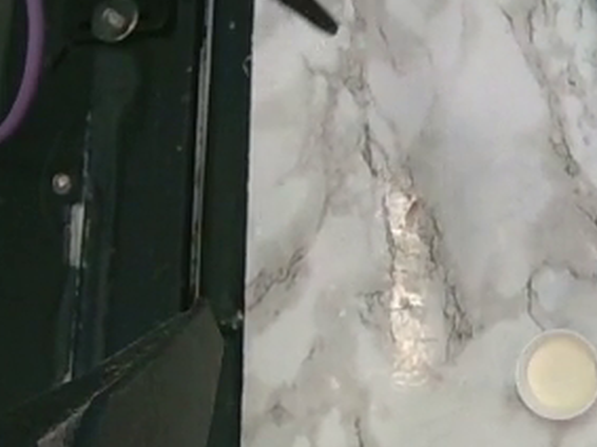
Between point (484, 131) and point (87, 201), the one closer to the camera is point (484, 131).
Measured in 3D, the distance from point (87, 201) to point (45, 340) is eight centimetres.
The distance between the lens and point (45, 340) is forty-eight centimetres.
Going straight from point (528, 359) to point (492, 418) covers three centimetres.
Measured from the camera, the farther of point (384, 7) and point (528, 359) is point (384, 7).
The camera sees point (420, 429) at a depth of thirty-nine centimetres.
